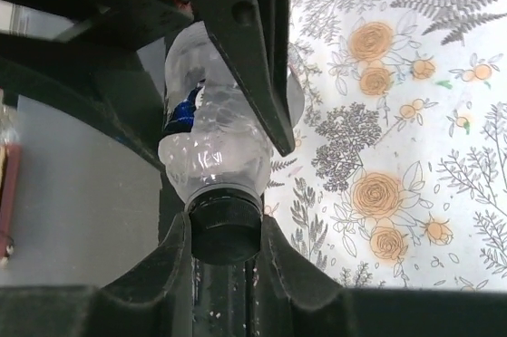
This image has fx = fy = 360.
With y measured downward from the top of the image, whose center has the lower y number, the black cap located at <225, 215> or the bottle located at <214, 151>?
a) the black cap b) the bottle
b
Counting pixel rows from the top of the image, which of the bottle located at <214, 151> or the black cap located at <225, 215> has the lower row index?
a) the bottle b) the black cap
a
